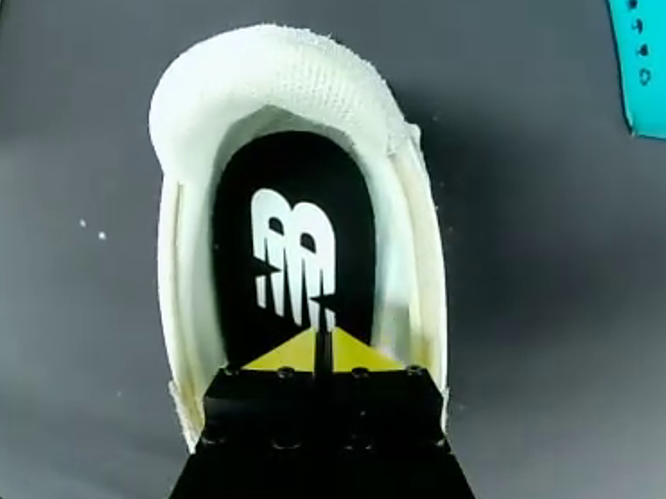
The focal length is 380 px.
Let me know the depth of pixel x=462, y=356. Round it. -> Maybe 19 centimetres.
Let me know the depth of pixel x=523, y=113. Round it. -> Maybe 16 centimetres.
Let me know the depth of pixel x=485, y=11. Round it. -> Maybe 15 centimetres.
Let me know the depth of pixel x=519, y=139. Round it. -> Maybe 16 centimetres.
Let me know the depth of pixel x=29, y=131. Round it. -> Maybe 17 centimetres.
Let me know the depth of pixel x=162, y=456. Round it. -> Maybe 21 centimetres.
